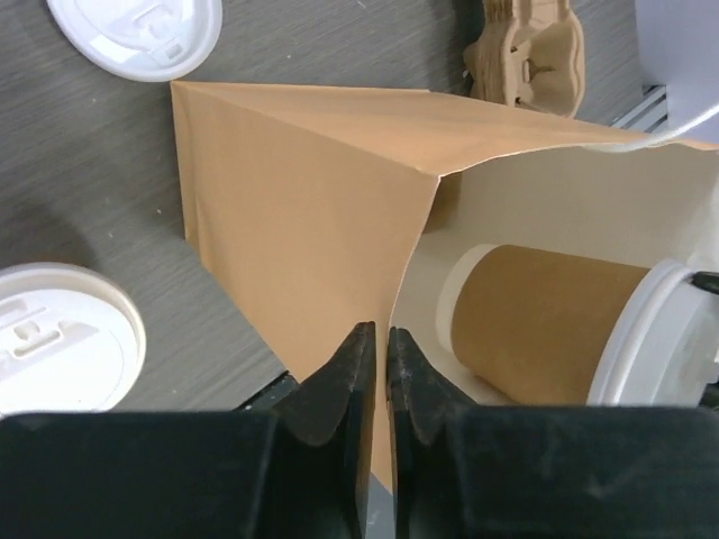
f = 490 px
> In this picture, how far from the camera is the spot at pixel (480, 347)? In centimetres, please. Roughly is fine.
22 centimetres.
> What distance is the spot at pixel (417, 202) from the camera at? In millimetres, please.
117 millimetres.
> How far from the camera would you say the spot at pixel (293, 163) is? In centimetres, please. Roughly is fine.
18 centimetres.
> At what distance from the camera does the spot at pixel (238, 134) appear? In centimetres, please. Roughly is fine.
22 centimetres.
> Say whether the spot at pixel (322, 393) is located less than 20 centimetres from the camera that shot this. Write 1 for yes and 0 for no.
1
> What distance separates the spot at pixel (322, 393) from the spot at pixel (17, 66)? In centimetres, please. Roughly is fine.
31 centimetres.
